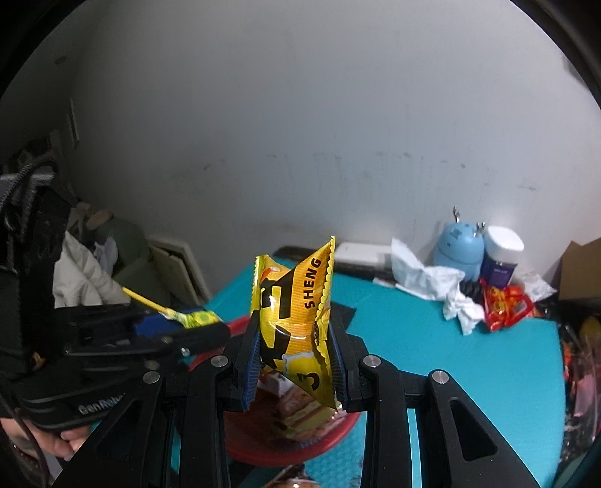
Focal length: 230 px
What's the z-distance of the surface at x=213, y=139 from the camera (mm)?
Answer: 470
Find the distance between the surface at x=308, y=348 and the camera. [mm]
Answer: 91
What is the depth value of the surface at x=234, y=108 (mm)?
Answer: 401
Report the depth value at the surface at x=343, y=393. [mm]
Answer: 70
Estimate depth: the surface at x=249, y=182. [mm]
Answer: 492
